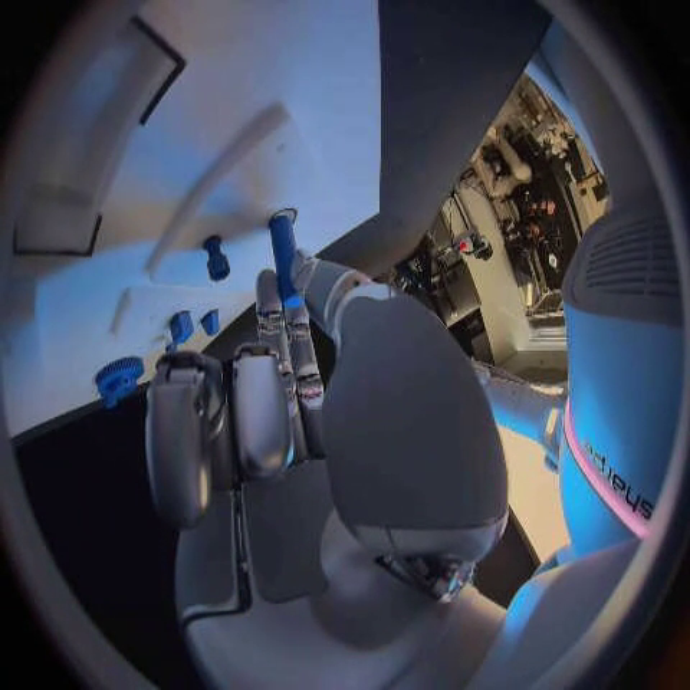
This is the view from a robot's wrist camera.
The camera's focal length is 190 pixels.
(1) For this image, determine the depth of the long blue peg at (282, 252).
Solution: 0.124m.
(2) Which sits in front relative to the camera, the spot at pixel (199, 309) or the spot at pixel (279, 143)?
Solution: The spot at pixel (279, 143).
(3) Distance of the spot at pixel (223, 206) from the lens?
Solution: 0.083m.
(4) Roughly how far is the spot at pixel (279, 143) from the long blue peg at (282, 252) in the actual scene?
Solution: 0.060m.
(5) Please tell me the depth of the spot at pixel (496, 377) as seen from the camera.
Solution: 0.402m.
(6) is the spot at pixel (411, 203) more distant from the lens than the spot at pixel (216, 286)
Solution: Yes.
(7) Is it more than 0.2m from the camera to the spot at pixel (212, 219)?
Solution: No.
